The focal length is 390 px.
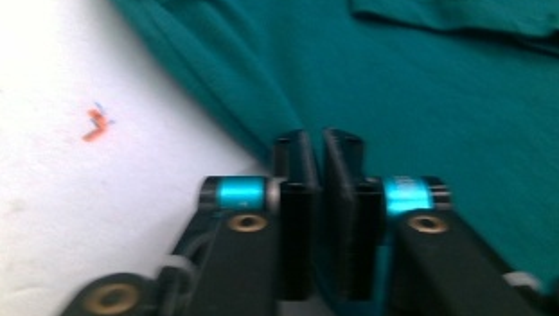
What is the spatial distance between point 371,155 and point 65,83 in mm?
99

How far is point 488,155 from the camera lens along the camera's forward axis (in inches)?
4.77

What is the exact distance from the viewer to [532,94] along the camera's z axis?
14.3cm

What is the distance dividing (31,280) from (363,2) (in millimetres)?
142

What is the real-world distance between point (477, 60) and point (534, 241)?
2.87 inches

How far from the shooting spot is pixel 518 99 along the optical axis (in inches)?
5.50

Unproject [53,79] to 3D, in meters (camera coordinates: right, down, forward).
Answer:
(-0.073, -0.025, 0.125)

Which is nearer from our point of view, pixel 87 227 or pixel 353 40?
pixel 87 227

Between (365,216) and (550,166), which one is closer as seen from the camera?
(365,216)

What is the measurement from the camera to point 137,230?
10.6 centimetres

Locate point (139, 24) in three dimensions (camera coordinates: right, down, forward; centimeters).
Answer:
(-4.4, -4.3, 12.4)

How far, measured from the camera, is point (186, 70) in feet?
0.384

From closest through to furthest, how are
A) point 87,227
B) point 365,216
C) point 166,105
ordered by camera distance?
point 365,216
point 87,227
point 166,105

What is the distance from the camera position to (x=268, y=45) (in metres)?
0.130

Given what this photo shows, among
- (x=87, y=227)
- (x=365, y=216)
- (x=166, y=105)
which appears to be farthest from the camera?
(x=166, y=105)

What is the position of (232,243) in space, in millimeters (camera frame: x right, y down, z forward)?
(-8, 15, 67)

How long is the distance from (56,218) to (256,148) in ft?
0.186

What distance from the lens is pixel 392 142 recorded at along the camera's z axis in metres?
0.117

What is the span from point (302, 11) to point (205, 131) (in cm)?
6.2

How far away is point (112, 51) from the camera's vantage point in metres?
0.134

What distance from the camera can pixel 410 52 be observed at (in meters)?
0.143

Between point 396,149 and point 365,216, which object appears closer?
point 365,216

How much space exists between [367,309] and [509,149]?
7.5 centimetres
